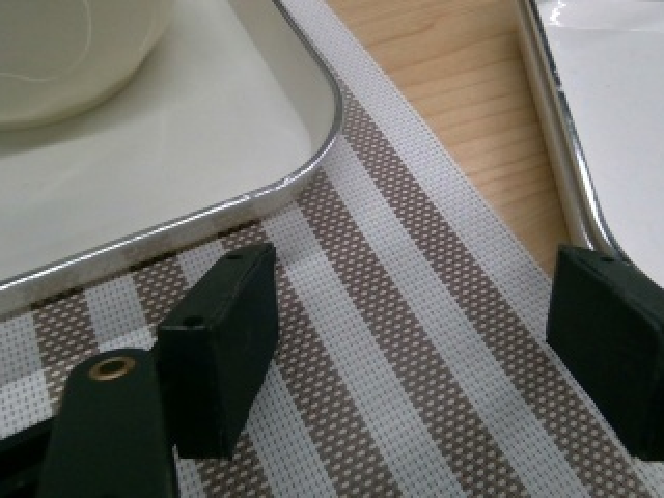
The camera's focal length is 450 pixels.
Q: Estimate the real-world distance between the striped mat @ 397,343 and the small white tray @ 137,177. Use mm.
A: 83 millimeters
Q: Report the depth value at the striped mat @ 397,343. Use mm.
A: 104 millimeters
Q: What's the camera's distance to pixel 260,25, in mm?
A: 153 millimeters
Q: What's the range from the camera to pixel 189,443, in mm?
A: 69 millimeters
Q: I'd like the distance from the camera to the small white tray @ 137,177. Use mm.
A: 127 millimeters
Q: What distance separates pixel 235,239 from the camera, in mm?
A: 119 millimeters
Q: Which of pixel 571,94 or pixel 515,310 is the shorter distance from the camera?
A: pixel 515,310
